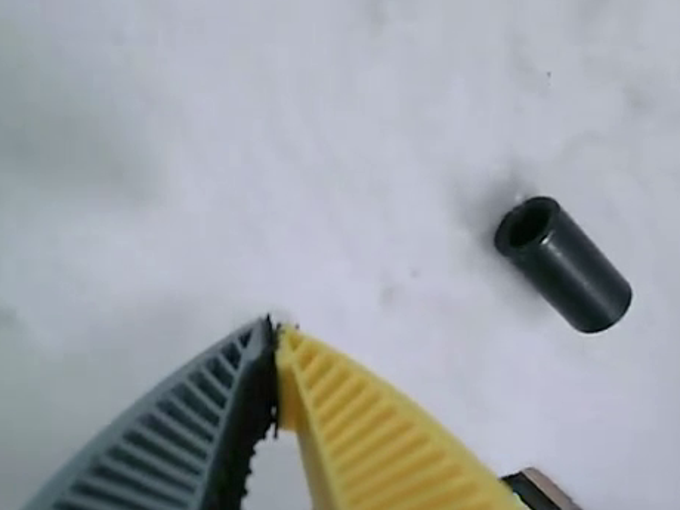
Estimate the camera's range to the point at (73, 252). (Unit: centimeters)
Around 16.4 centimeters.

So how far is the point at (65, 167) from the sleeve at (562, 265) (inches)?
Best guess: 4.6 inches.

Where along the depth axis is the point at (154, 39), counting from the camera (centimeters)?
That's 13.7 centimeters.

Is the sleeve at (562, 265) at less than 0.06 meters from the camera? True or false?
False

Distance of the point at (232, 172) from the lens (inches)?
Looks like 6.1 inches.

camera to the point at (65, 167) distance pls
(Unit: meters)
0.152 meters, roughly.

